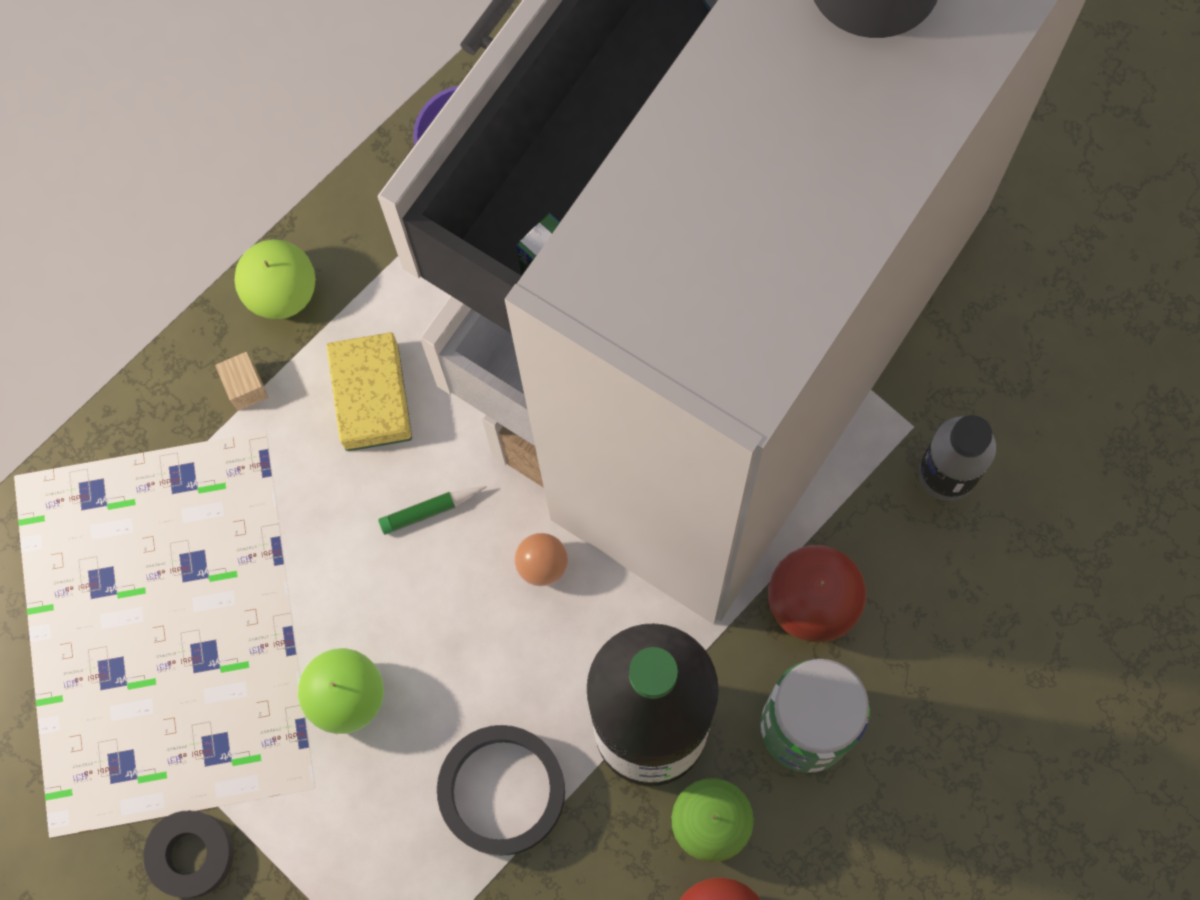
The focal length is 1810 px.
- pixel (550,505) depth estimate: 1.42 m
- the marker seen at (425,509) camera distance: 1.46 m
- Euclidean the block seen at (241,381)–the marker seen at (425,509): 0.18 m
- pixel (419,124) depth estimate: 1.53 m
